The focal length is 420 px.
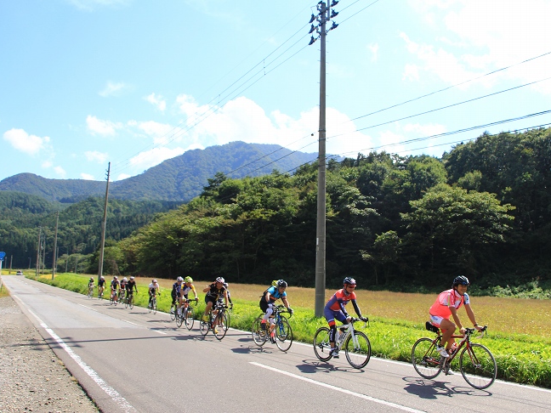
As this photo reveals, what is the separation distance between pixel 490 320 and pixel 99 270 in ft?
112

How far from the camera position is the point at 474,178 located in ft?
176

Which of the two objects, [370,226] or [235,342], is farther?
[370,226]

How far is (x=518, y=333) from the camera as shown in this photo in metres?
13.4

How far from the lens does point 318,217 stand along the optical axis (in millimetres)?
15598

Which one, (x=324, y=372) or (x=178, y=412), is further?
(x=324, y=372)

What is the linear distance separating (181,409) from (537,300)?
33.2 meters

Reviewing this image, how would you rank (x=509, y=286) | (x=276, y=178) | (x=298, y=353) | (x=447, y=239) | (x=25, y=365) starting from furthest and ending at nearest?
(x=276, y=178) > (x=447, y=239) > (x=509, y=286) > (x=298, y=353) > (x=25, y=365)

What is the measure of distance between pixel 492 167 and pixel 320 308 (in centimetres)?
5039

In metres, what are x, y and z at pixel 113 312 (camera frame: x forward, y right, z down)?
(21.71, -8.27, 5.42)

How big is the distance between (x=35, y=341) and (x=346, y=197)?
47943mm

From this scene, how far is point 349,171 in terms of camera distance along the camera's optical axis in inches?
2654

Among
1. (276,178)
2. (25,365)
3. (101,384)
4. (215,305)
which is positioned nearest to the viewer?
(101,384)

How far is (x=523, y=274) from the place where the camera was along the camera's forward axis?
43.1 metres

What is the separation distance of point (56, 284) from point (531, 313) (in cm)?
5473

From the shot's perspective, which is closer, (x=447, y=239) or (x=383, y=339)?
(x=383, y=339)

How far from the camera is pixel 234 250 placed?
6414 centimetres

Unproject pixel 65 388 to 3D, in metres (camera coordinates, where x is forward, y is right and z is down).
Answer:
(6.86, -3.39, 2.94)

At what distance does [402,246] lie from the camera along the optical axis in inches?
1942

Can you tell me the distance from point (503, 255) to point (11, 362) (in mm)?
51870

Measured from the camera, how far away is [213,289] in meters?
13.8

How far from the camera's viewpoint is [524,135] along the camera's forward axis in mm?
54310

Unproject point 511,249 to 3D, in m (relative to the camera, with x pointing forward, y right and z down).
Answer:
(49.05, 27.91, 5.09)
